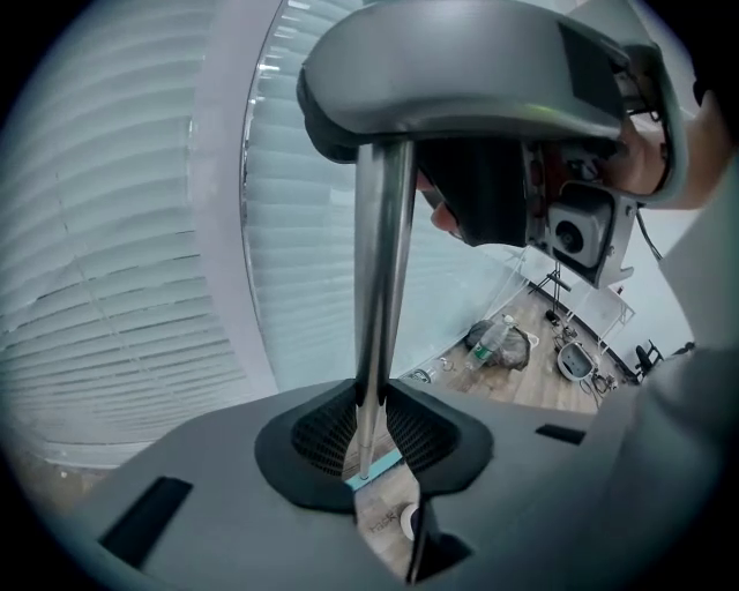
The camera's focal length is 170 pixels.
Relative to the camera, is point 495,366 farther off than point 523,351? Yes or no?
Yes
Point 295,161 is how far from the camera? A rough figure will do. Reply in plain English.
Point 295,161 appears at a camera distance of 5 inches.
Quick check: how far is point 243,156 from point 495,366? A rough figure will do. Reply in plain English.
The real-world distance between point 243,156 and point 495,366 is approximately 47 inches.
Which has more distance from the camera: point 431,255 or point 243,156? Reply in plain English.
For point 243,156 versus point 431,255, the deeper object is point 431,255.
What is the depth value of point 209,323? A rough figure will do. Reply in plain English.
The camera sees point 209,323 at a depth of 5 inches.
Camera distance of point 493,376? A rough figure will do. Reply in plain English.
In this image, the depth of point 493,376 is roughly 30 inches.
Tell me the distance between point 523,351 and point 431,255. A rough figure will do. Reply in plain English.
Going straight from point 523,351 to point 431,255 covers 31 inches.
